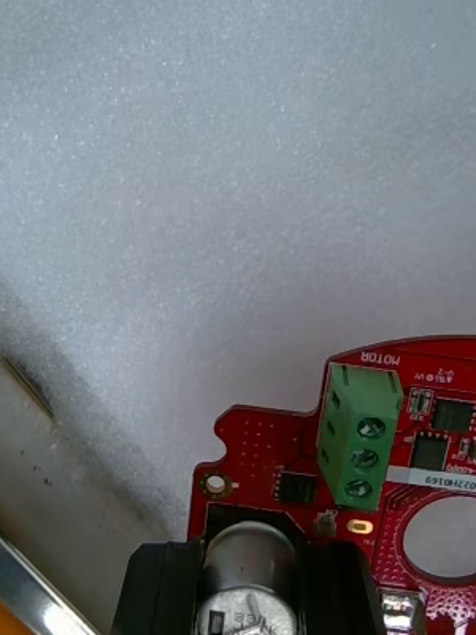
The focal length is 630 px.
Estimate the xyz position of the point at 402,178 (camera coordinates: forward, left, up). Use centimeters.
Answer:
(11.9, -3.2, 2.7)

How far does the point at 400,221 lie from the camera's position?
123 millimetres

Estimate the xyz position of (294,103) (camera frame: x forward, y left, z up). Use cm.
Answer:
(11.2, -1.0, 3.9)

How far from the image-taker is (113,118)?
0.368 ft

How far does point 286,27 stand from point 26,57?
0.05 metres

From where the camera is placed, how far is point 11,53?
107 mm

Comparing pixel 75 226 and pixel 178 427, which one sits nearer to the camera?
pixel 75 226

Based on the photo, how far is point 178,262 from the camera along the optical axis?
12.6 cm

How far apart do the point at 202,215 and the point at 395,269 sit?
0.135 ft

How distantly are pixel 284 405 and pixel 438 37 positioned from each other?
3.21 inches

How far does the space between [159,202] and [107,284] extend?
21mm

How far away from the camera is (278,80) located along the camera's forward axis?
110mm

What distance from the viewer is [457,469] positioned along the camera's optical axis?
0.11 metres

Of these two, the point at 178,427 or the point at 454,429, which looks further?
the point at 178,427

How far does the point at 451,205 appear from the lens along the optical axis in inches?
4.79

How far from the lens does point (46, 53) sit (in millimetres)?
107

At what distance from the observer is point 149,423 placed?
143 millimetres

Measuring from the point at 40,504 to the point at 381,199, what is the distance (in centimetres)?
9.8

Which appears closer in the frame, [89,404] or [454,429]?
[454,429]

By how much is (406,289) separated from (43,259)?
0.07m

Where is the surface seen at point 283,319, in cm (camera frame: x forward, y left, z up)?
(13.2, -1.0, 0.0)
